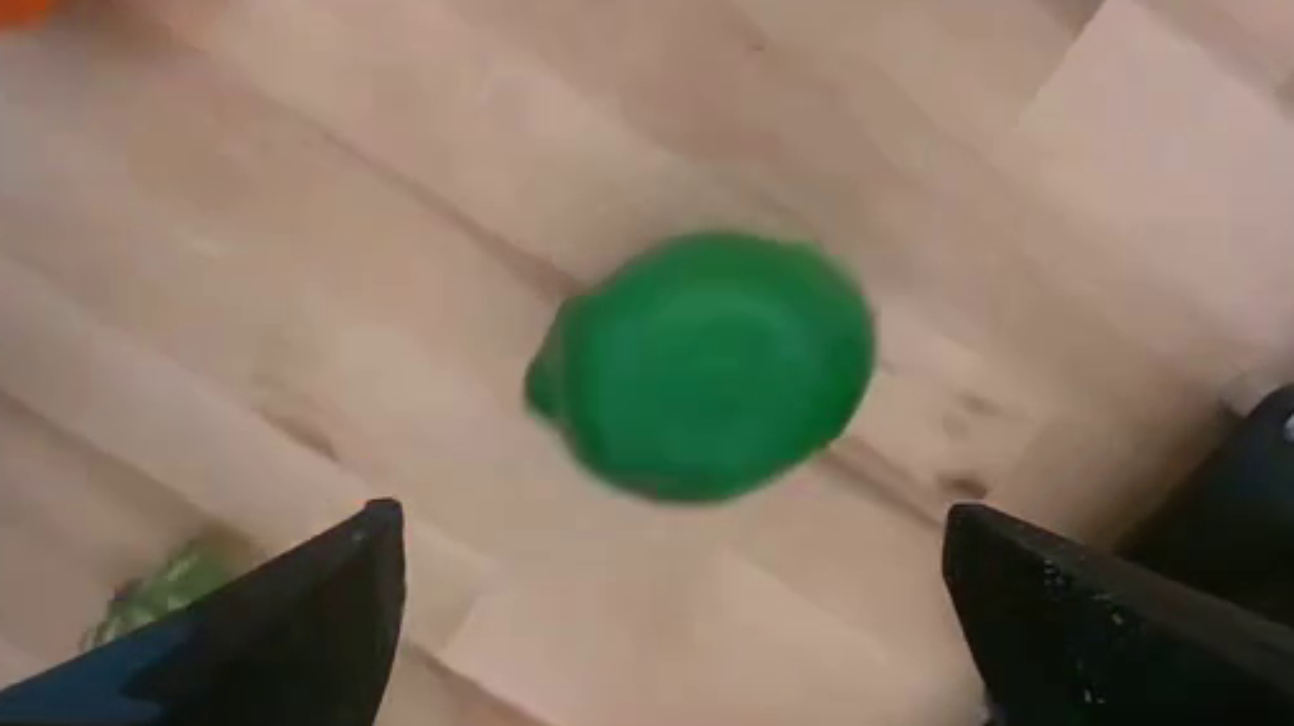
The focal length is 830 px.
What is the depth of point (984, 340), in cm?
23.7
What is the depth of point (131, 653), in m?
0.065
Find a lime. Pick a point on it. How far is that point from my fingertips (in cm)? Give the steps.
Where the fingertips would meet: pixel (689, 534), depth ≈ 10.9 cm
Lime: pixel (706, 363), depth ≈ 18.7 cm
Ahead = object depth - fingertip depth = 18.7 - 10.9 = 7.8 cm
Right of the fingertips ≈ 1.1 cm
Down from the fingertips ≈ -2.5 cm
Total distance = sqrt(ahead^2 + right^2 + down^2) = sqrt(7.8^2 + 1.1^2 + (-2.5)^2) = 8.3 cm
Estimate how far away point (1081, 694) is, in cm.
8.1
